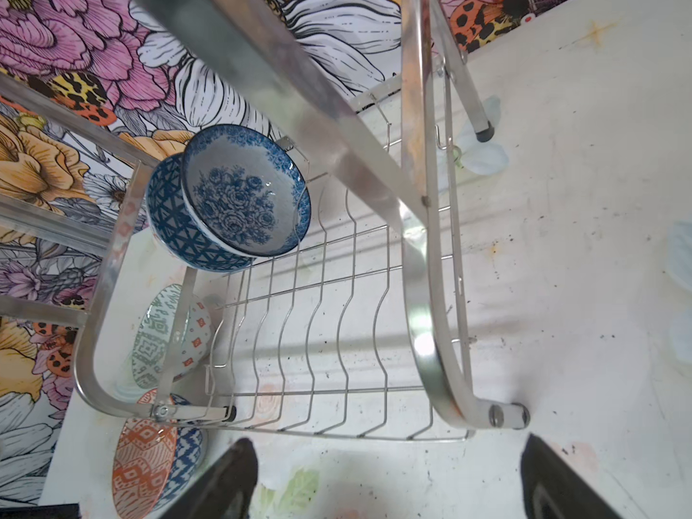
Move the jaws to point at the blue floral bowl at pixel x=244, y=184: how far each way? (in cm)
14.2 cm left; 1.3 cm up
Determine the axial distance between the fingertips and the blue floral bowl at pixel x=244, y=184. (in cm)
27.0 cm
